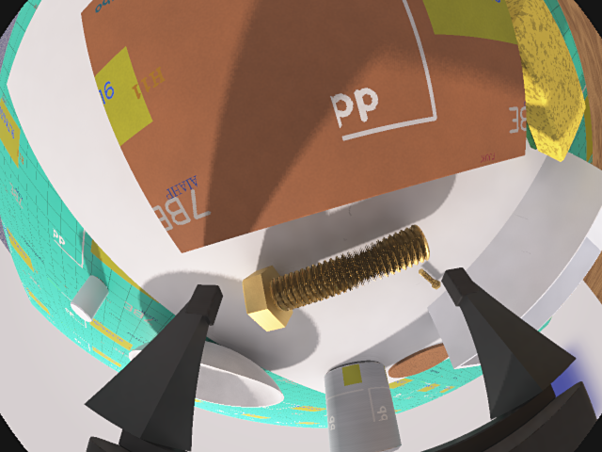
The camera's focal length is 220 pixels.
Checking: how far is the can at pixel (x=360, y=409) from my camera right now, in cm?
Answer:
15.4
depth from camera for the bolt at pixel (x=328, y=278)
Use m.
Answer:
0.101
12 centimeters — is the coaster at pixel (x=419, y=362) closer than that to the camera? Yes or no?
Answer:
no
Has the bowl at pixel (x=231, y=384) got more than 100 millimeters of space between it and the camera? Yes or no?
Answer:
yes
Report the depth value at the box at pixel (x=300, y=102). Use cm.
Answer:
5.1
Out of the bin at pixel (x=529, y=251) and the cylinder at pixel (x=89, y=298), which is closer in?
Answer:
bin
